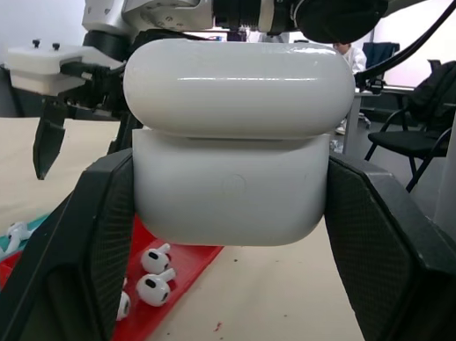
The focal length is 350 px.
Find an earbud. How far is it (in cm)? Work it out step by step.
Location: (153, 289)
Edge pixels: (139, 280), (170, 289)
Apparent span = √((170 − 139)² + (289 − 280)²) = 32 px
Physical span ≈ 1.9 cm
Distance from the camera = focal length × physical span ÷ apparent span = 350 × 1.9 ÷ 32 = 20.8 cm
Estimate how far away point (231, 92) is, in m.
0.076
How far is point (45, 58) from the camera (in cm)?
20.3
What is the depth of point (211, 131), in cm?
8.0
